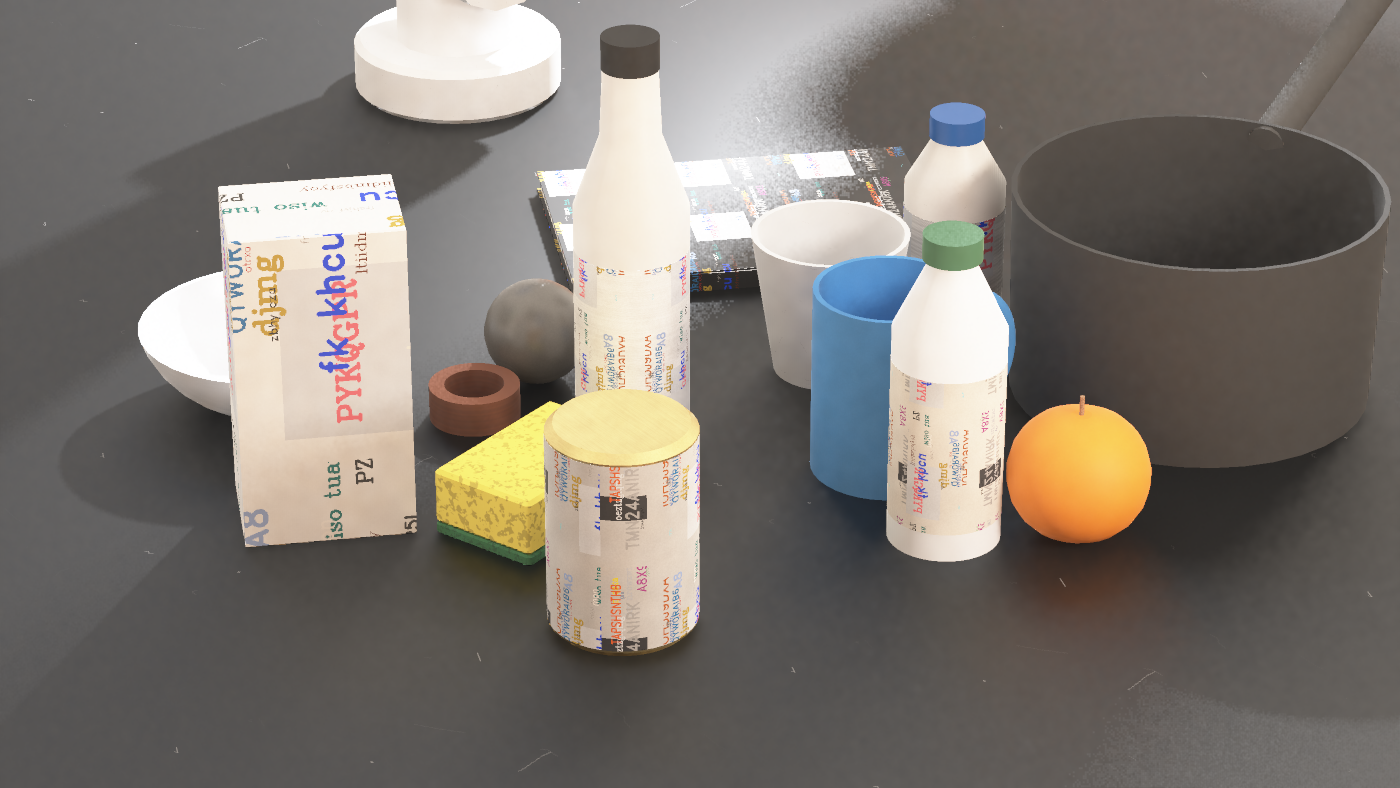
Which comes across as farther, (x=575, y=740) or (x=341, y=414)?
(x=341, y=414)

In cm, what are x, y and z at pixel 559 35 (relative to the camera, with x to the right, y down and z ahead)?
(-8.9, -22.6, 252.5)

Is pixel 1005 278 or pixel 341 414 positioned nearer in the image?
pixel 341 414

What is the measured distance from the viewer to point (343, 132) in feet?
8.096

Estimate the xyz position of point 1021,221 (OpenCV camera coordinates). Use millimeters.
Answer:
(169, -90, 2099)

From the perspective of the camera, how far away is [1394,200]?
238.2cm

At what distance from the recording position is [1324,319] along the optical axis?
6.773 ft

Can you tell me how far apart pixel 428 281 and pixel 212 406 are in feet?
0.706

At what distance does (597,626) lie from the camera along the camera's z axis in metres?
1.908

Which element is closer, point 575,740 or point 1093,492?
point 575,740

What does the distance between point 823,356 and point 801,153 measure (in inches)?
15.52

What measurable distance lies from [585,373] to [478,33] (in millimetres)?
469

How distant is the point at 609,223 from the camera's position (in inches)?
79.54

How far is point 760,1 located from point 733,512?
0.696 metres

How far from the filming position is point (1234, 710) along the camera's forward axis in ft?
6.153

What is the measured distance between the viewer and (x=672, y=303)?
6.719 ft

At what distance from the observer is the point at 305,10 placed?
104.10 inches
